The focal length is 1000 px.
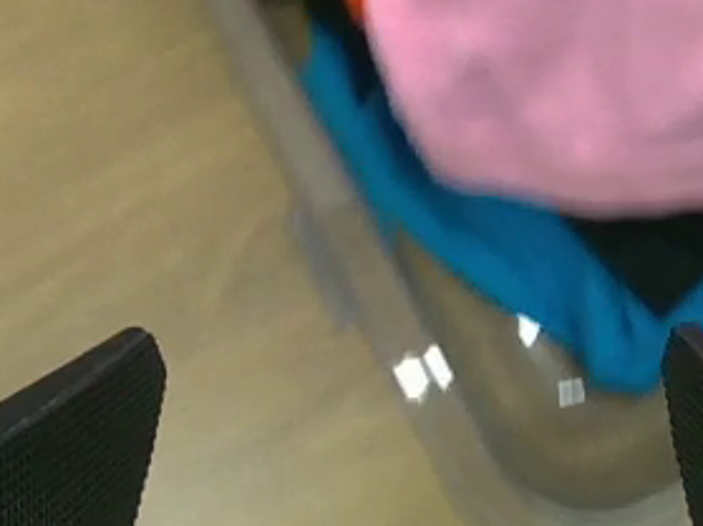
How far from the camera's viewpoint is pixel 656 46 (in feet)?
0.743

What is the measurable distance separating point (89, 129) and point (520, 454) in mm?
197

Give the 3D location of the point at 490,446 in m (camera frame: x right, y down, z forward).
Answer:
(0.036, 0.048, 0.259)

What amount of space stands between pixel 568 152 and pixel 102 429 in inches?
6.45

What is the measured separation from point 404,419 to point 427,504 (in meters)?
0.030

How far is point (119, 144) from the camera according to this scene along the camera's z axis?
0.376 m

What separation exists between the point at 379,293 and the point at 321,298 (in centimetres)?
8.8

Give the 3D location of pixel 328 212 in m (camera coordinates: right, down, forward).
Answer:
(-0.006, -0.014, 0.276)

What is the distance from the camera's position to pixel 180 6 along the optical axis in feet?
1.258

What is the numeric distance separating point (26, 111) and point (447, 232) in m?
0.168

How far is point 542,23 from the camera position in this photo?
237 millimetres

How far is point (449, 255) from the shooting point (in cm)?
33.4

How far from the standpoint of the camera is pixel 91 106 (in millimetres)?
380

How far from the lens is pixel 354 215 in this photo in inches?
10.77

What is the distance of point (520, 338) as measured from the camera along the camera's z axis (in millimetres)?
347

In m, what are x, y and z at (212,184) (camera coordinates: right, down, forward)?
(-0.050, -0.029, 0.369)

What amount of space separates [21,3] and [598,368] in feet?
0.842

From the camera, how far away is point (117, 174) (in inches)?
14.73
